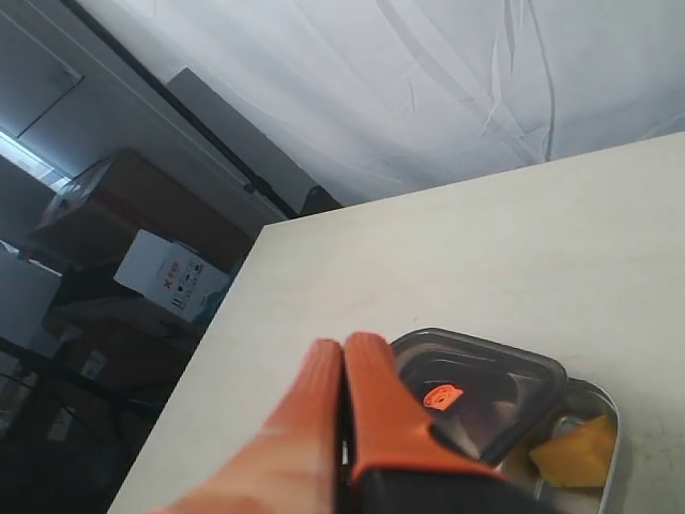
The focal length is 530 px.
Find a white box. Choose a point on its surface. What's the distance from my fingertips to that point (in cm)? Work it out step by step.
Where the fingertips would meet: pixel (347, 382), depth ~ 12.0 cm
White box: pixel (171, 276), depth ~ 171.0 cm
Ahead = object depth - fingertip depth = 171.0 - 12.0 = 159.0 cm
Right of the fingertips ~ -54.8 cm
Down from the fingertips ~ 10.5 cm
Distance = sqrt(ahead**2 + right**2 + down**2) = sqrt(159.0**2 + (-54.8)**2 + 10.5**2) = 168.5 cm
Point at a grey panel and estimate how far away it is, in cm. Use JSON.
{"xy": [230, 123], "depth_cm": 105.4}
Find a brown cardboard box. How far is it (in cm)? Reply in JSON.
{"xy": [139, 198], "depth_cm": 187.9}
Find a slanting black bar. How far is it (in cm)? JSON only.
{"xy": [191, 116], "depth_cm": 104.5}
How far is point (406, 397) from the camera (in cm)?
8.9
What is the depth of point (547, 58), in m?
0.678
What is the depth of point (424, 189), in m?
0.991
